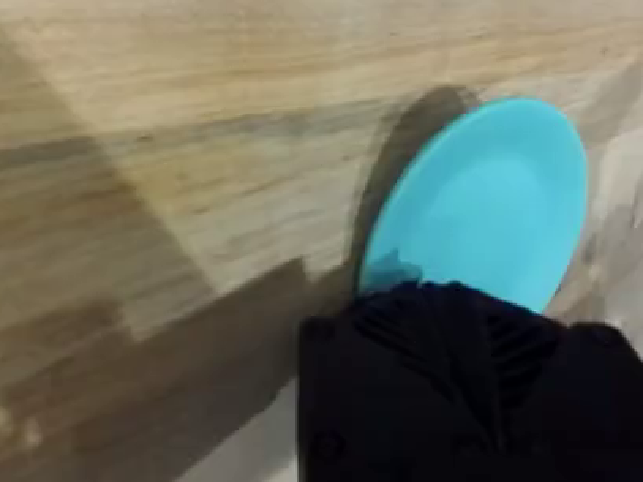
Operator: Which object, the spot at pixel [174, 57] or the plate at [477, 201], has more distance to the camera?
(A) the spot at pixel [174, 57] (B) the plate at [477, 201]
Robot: (B) the plate at [477, 201]
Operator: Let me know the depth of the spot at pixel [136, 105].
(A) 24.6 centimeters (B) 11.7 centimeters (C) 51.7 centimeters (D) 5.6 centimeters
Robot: (B) 11.7 centimeters
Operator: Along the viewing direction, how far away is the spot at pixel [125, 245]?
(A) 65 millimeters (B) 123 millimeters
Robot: (B) 123 millimeters
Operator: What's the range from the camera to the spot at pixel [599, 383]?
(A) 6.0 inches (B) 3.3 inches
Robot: (A) 6.0 inches
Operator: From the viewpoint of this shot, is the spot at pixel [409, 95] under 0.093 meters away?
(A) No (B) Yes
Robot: (A) No
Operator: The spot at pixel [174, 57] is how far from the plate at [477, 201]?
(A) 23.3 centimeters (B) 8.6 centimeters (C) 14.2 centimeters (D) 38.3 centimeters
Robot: (C) 14.2 centimeters
